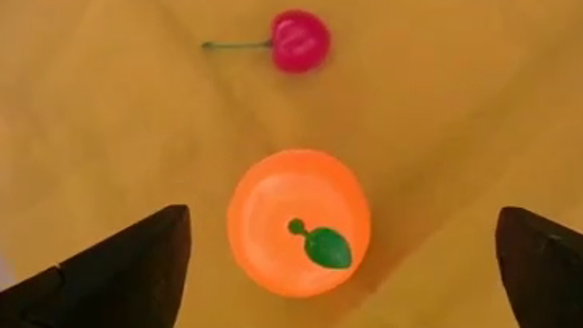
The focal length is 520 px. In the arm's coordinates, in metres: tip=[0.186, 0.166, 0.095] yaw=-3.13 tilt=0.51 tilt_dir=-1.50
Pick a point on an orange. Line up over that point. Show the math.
Orange: pixel (298, 206)
Spot straight below the gripper: (324, 231)
Error right in the image ≈ -0.009 m
Error up in the image ≈ 0.008 m
Image right, in the arm's axes = (cos(yaw), sin(yaw)) = (cos(-3.13), sin(-3.13)) = (-1.000, -0.012)
Image up, in the arm's axes = (-sin(yaw), cos(yaw)) = (0.012, -1.000)
Move = error right × image right + error up × image up = -0.009 × (-1.000, -0.012) + 0.008 × (0.012, -1.000) = (0.009, -0.008) m
Goal = tip + move = (0.186, 0.166) + (0.009, -0.008) = (0.195, 0.158) m
Length of the move = √(0.009² + (-0.008)²) = 0.012 m
Lined up to begin with (within 0.02 m)? 0.012 < 0.02, so yes
